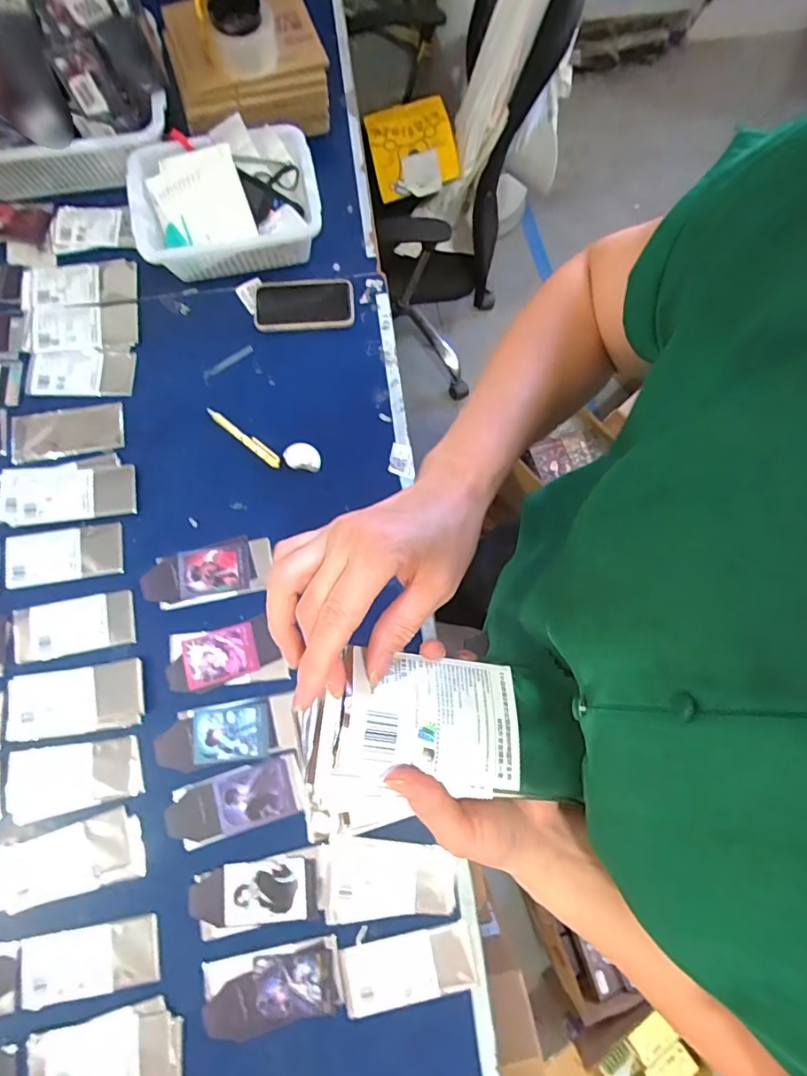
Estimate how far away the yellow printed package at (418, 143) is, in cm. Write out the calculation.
Opposite edges: (401, 104), (422, 198)
Real span across the line of sight ≈ 21.2 cm
Span in the image = √((422 − 401)² + (198 − 104)²) = 96 px
Focal length ≈ 500 px
Distance = focal length × real span ÷ span in the image = 500 × 21.2 ÷ 96 = 110.4 cm
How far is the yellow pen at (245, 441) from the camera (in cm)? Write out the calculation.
Opposite edges: (207, 408), (280, 467)
Real span across the line of sight ≈ 13.5 cm
Span in the image = √((280 − 207)² + (467 − 408)²) = 94 px
Distance = focal length × real span ÷ span in the image = 500 × 13.5 ÷ 94 = 71.8 cm
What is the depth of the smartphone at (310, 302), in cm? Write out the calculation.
Opposite edges: (254, 308), (354, 303)
Real span across the line of sight ≈ 15.4 cm
Span in the image = √((354 − 254)² + (308 − 303)²) = 100 px
Distance = focal length × real span ÷ span in the image = 500 × 15.4 ÷ 100 = 77.0 cm
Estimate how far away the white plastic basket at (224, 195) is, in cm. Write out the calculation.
Opposite edges: (126, 196), (320, 196)
Real span across the line of sight ≈ 29.1 cm
Span in the image = 320 − 126 = 194 px
Distance = focal length × real span ÷ span in the image = 500 × 29.1 ÷ 194 = 75.0 cm
